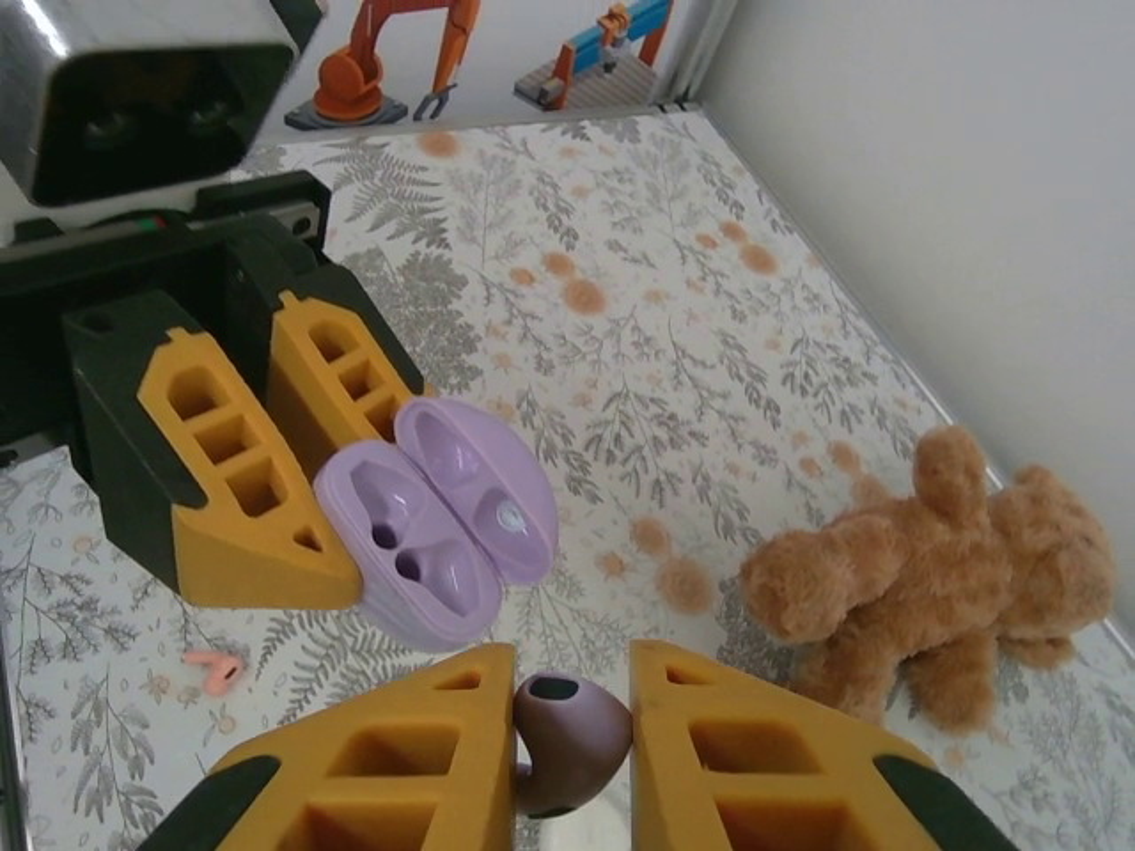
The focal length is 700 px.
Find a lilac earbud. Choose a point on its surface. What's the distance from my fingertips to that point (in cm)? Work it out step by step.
Where the fingertips would meet: at (573, 678), depth ~ 9.4 cm
Lilac earbud: at (573, 726), depth ~ 8.3 cm
Ahead = object depth - fingertip depth = 8.3 - 9.4 = -1.1 cm
Right of the fingertips ~ 0.0 cm
Down from the fingertips ~ 0.2 cm
Total distance = sqrt(ahead**2 + right**2 + down**2) = sqrt((-1.1)**2 + 0.0**2 + 0.2**2) = 1.1 cm
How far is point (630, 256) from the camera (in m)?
0.649
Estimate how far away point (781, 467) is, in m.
0.562
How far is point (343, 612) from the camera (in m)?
0.417
